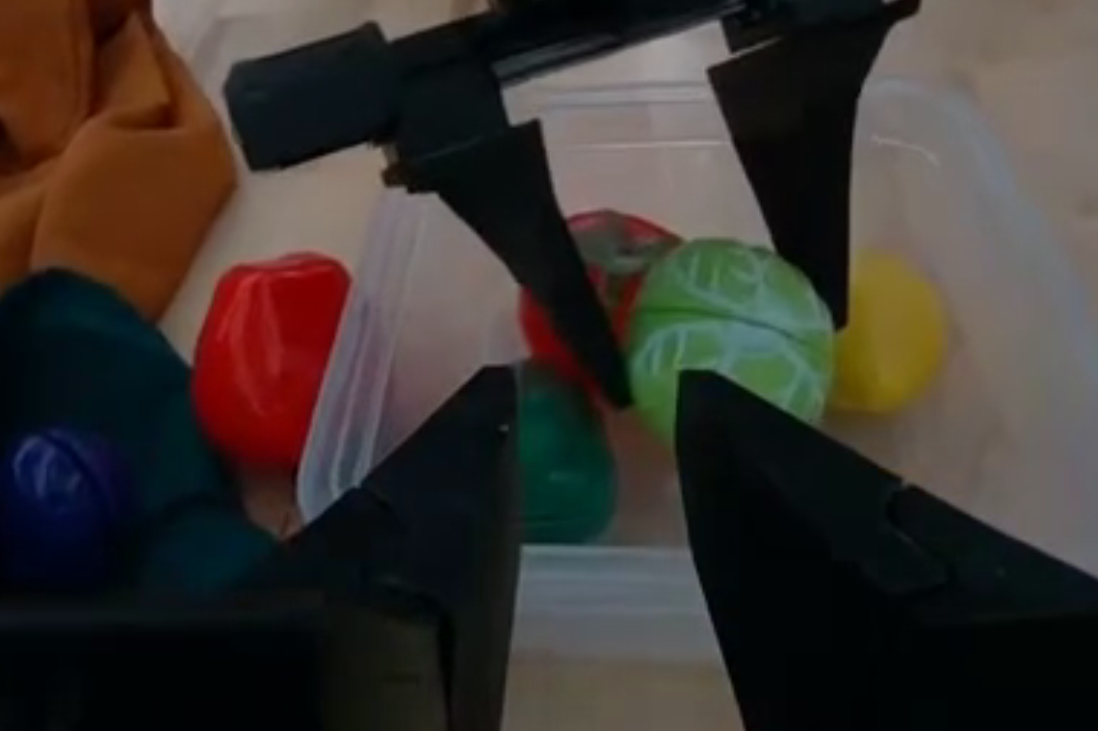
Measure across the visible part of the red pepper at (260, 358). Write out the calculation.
Real size ≈ 5.8 cm
Endpoints: (232, 458), (291, 255)
Size in pixels = √((291 − 232)² + (458 − 255)²) = 211 px
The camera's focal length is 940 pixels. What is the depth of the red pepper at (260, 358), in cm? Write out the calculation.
Depth = focal length × real size ÷ size in pixels = 940 × 5.8 ÷ 211 = 25.8 cm
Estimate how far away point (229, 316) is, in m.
0.258
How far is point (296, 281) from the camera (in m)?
0.259
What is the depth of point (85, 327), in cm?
27.9
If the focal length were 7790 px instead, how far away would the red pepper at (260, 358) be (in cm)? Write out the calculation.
Depth = focal length × real size ÷ size in pixels = 7790 × 5.8 ÷ 211 = 214.1 cm
